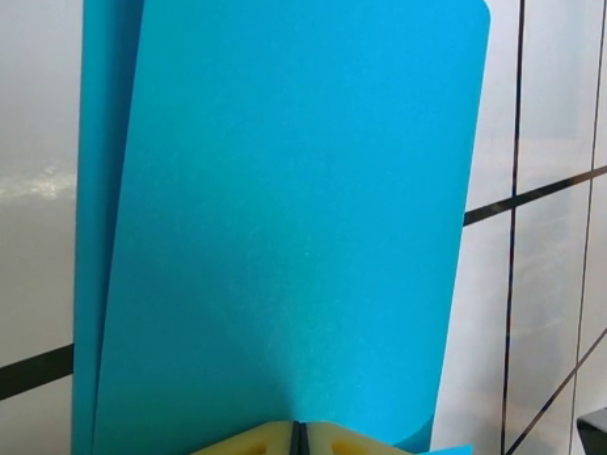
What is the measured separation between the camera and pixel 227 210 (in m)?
0.08

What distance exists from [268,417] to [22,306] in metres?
0.05

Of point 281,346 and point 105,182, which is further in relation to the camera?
point 281,346

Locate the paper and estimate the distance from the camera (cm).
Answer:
(282, 202), 9.1 cm

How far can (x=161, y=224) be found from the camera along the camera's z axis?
0.242 ft

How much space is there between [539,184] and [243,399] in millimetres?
153

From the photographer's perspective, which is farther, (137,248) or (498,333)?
(498,333)

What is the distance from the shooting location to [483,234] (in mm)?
160

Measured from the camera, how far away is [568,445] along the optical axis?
27.2cm

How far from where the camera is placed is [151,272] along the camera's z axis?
0.07 m

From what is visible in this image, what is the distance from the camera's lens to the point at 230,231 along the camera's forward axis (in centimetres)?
8.2

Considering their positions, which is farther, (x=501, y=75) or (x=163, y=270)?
(x=501, y=75)

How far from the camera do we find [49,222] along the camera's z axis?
6.2cm

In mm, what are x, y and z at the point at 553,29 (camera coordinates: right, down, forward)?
(90, -71, 190)

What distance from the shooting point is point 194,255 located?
0.08m

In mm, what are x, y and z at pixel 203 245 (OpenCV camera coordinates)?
(-15, 3, 79)

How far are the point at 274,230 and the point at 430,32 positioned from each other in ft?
0.22

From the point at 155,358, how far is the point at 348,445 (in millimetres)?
33
